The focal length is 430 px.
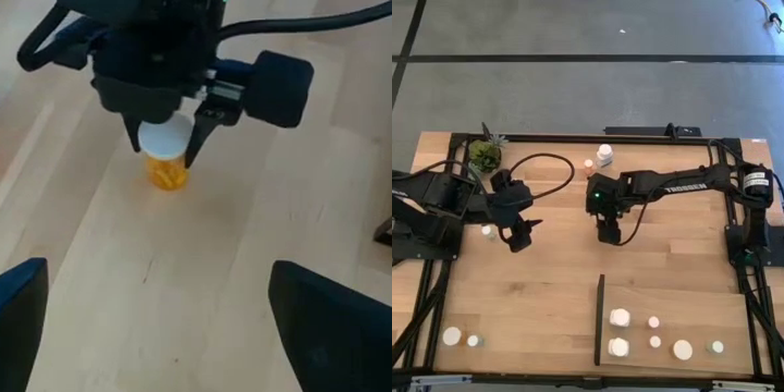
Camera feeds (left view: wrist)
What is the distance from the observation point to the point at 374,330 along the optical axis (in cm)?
7.5

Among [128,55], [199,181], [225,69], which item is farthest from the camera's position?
[199,181]

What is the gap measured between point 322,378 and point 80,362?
0.292 metres

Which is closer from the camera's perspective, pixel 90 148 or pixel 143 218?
pixel 143 218

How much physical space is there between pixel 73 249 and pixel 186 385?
0.491ft

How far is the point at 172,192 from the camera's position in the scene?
404 millimetres

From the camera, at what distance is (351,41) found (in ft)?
1.614

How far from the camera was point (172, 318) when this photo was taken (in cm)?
35.5

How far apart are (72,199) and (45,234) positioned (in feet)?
0.135

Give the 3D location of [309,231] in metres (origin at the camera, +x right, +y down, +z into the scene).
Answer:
(0.097, 0.032, 0.396)

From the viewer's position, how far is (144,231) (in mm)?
386

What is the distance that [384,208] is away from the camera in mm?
410

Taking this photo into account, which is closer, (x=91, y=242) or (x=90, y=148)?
(x=91, y=242)

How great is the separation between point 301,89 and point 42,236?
24.8 cm

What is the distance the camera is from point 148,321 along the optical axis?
0.353 meters

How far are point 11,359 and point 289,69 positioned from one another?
0.862ft

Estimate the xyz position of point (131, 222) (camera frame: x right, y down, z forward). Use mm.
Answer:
(-60, 24, 389)

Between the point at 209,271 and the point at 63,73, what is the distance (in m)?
0.267

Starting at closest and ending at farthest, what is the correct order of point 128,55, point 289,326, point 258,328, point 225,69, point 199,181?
point 289,326 < point 128,55 < point 225,69 < point 258,328 < point 199,181

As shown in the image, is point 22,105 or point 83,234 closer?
point 83,234

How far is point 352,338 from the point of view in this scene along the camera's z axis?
79 mm

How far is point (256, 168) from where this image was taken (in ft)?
1.379

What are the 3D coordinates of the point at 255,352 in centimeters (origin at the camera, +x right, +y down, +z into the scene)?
(4.6, 12.5, 34.9)
